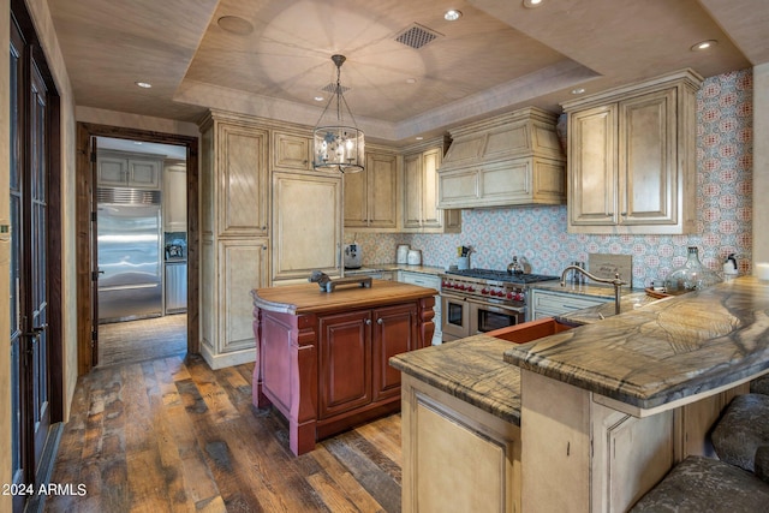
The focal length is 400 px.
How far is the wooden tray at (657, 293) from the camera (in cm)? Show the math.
Edges: (645, 292), (671, 293)
Physical size ≈ 18.9 cm
Size in the image = √((671 − 645)² + (293 − 292)²) = 26 px
Distance from the camera = focal length × physical size ÷ size in the image = 400 × 18.9 ÷ 26 = 290.8 cm
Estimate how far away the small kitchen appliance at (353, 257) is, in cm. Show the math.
Edges: (353, 242), (353, 269)
Physical size ≈ 33.6 cm
Size in the image = 269 − 242 = 27 px
Distance from the camera = focal length × physical size ÷ size in the image = 400 × 33.6 ÷ 27 = 497.8 cm
